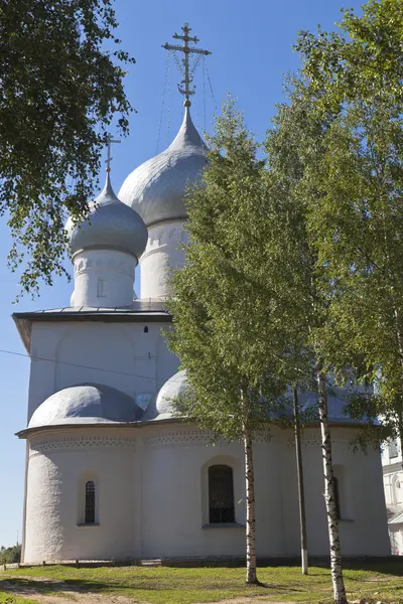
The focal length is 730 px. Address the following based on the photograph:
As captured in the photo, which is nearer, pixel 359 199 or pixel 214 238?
pixel 359 199

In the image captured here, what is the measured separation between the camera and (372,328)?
10703 millimetres

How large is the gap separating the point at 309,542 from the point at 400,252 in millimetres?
10961

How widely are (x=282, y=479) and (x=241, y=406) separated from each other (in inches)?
225

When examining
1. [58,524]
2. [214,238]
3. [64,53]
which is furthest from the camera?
[58,524]

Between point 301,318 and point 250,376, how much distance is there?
2.84 metres

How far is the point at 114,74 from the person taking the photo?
10031 millimetres

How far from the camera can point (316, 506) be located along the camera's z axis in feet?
65.2

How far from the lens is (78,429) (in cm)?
2027

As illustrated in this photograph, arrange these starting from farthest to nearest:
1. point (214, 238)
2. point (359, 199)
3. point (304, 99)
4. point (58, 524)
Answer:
point (58, 524), point (214, 238), point (304, 99), point (359, 199)

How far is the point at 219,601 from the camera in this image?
497 inches

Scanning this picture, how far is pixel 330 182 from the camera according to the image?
38.5 feet

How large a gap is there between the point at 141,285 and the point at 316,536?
12326mm

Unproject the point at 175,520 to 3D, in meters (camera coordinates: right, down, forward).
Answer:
(-0.67, 5.72, 19.17)

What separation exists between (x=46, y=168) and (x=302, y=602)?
7.96 m

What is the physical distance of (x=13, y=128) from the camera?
925 cm

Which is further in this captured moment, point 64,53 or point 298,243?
point 298,243

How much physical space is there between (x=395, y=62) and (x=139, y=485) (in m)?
14.2

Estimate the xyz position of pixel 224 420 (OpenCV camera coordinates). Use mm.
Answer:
(498, 2602, 16141)

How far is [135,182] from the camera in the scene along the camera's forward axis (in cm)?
2905

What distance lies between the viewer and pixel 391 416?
1528 centimetres

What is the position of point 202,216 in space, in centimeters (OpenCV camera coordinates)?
(1, -193, 1662)
